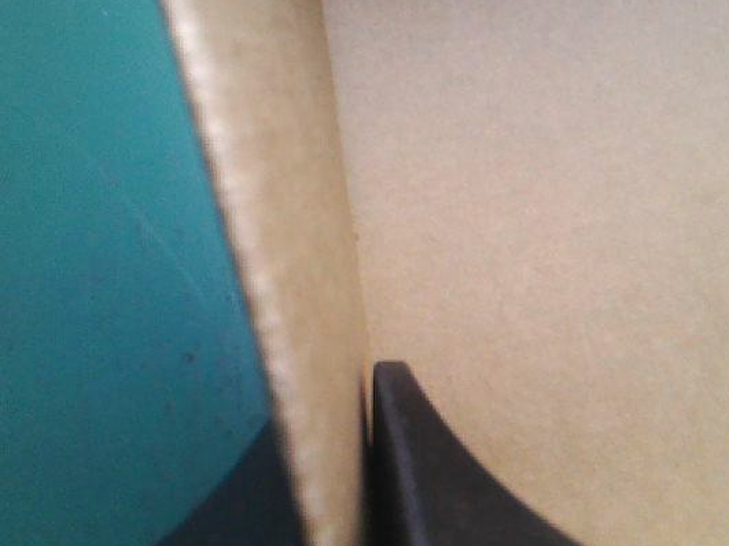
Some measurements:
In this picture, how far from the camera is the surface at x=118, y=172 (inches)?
Somewhere near 11.2 in.
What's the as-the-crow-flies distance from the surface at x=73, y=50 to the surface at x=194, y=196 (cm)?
~9.1 cm
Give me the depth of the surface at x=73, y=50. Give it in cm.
It's roughly 29.7 cm from the lens.
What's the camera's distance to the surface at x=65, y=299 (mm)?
The surface at x=65, y=299 sits about 276 mm away.
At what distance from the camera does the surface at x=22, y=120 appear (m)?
I'd estimate 0.292 m.
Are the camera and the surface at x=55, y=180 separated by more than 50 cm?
No
